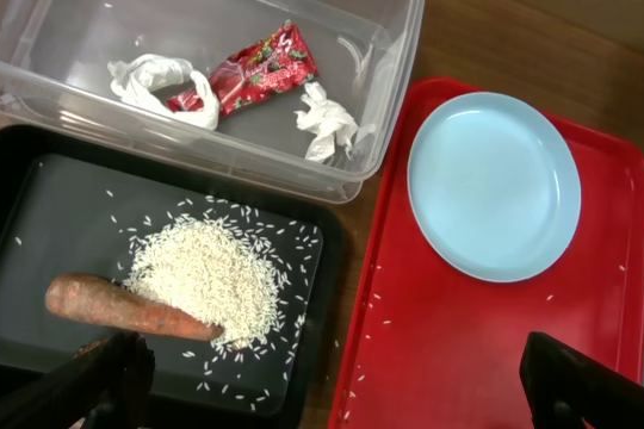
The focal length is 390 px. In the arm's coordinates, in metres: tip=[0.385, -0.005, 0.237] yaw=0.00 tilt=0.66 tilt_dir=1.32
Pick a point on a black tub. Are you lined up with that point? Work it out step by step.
Black tub: at (2, 299)
Spot straight below the gripper: (281, 303)
Error right in the image ~ -0.212 m
Error up in the image ~ 0.002 m
Image right, in the arm's axes = (cos(yaw), sin(yaw)) = (cos(0.00), sin(0.00)) = (1.000, 0.000)
Image up, in the arm's axes = (-sin(yaw), cos(yaw)) = (0.000, 1.000)
Move = error right * image right + error up * image up = -0.212 * (1.000, 0.000) + 0.002 * (0.000, 1.000) = (-0.212, 0.002) m
Goal = tip + move = (0.385, -0.005) + (-0.212, 0.002) = (0.173, -0.003) m
Length of the move = sqrt((-0.212)**2 + 0.002**2) = 0.212 m
Lined up (within 0.02 m)? 0.212 >= 0.02, so no
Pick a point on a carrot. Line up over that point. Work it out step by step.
Carrot: at (123, 305)
Spot straight below the gripper: (281, 303)
Error right in the image ~ -0.118 m
Error up in the image ~ -0.001 m
Image right, in the arm's axes = (cos(yaw), sin(yaw)) = (cos(0.00), sin(0.00)) = (1.000, 0.000)
Image up, in the arm's axes = (-sin(yaw), cos(yaw)) = (0.000, 1.000)
Move = error right * image right + error up * image up = -0.118 * (1.000, 0.000) + (-0.001) * (0.000, 1.000) = (-0.118, -0.001) m
Goal = tip + move = (0.385, -0.005) + (-0.118, -0.001) = (0.267, -0.006) m
Length of the move = sqrt((-0.118)**2 + (-0.001)**2) = 0.118 m
Lined up before moving (within 0.02 m)? 0.118 >= 0.02, so no
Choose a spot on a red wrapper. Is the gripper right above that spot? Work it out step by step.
Red wrapper: at (259, 72)
Spot straight below the gripper: (281, 303)
Error right in the image ~ -0.028 m
Error up in the image ~ 0.201 m
Image right, in the arm's axes = (cos(yaw), sin(yaw)) = (cos(0.00), sin(0.00)) = (1.000, 0.000)
Image up, in the arm's axes = (-sin(yaw), cos(yaw)) = (0.000, 1.000)
Move = error right * image right + error up * image up = -0.028 * (1.000, 0.000) + 0.201 * (0.000, 1.000) = (-0.028, 0.201) m
Goal = tip + move = (0.385, -0.005) + (-0.028, 0.201) = (0.357, 0.196) m
Length of the move = sqrt((-0.028)**2 + 0.201**2) = 0.203 m
Lined up (within 0.02 m)? 0.203 >= 0.02, so no
